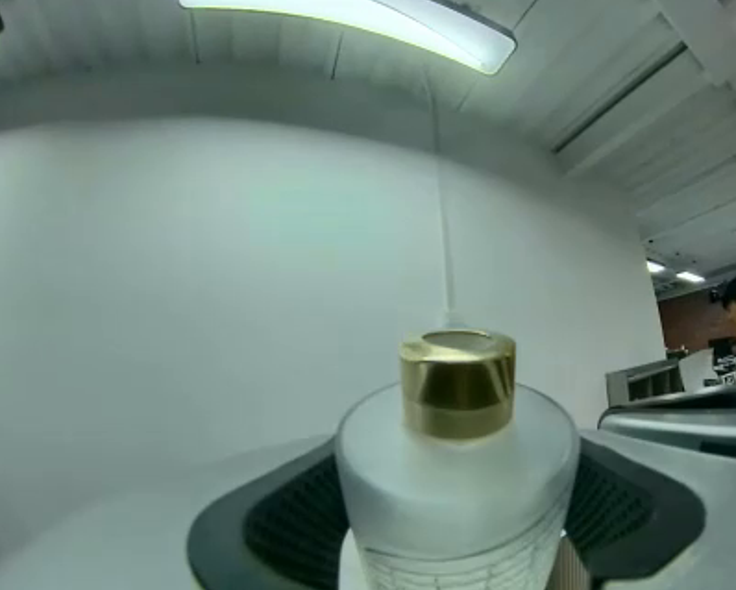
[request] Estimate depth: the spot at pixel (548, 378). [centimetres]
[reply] 94.4 cm.
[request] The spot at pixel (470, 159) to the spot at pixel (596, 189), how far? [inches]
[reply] Around 41.2 in, point to point.
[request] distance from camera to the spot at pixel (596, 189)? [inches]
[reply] Roughly 53.3 in.
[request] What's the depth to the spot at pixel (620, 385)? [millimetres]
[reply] Depth: 919 mm.
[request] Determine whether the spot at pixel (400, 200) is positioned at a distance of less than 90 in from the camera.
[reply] Yes.
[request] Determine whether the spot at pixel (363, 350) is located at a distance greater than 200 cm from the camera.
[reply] No.
